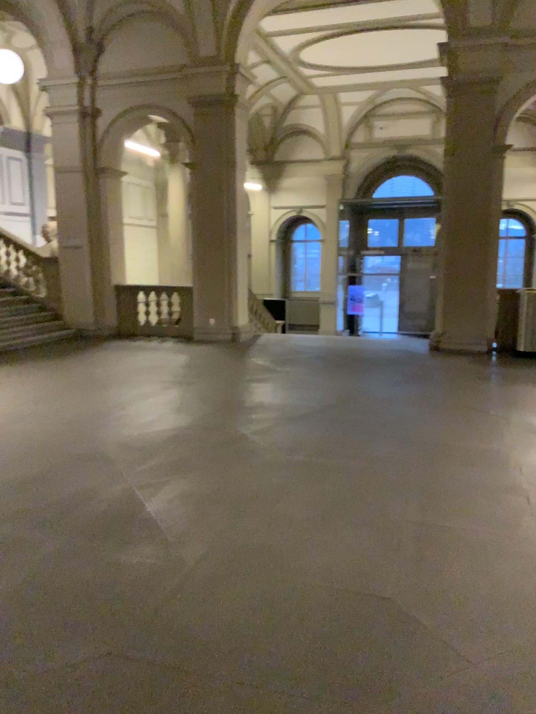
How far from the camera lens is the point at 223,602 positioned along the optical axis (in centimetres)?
270

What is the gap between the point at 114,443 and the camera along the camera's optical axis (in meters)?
4.92

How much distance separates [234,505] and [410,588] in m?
1.30

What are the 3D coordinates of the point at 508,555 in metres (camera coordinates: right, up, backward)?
(1.26, -1.08, -3.11)

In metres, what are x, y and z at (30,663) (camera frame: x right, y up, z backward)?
(-0.91, -1.21, -2.29)

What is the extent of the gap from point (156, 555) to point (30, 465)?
1.75 metres

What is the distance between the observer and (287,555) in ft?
10.3

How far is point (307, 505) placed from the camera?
12.3ft

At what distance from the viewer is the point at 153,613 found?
8.59ft

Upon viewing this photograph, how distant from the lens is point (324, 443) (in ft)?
16.3

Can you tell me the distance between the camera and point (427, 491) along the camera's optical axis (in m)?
3.96

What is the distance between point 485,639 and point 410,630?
301 millimetres

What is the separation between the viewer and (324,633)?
2.48m

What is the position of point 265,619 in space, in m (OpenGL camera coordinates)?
(-0.01, -1.17, -2.58)

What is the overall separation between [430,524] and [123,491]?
6.48 ft

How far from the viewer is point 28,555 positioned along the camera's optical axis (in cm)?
313
